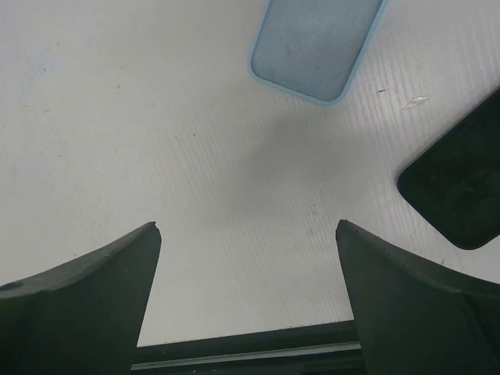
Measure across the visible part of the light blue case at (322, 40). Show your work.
Actual size ≈ 7.5 cm
Edge pixels: (262, 17), (362, 55)
Size in the image = √((362 − 262)² + (55 − 17)²) = 107 px
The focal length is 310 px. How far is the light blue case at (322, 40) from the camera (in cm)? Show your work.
Depth = focal length × actual size ÷ size in the image = 310 × 7.5 ÷ 107 = 21.7 cm
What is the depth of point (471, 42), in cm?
19.3
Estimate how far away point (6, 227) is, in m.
0.341
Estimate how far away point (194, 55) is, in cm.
23.8
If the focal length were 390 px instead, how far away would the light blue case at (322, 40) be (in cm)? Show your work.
Depth = focal length × actual size ÷ size in the image = 390 × 7.5 ÷ 107 = 27.3 cm
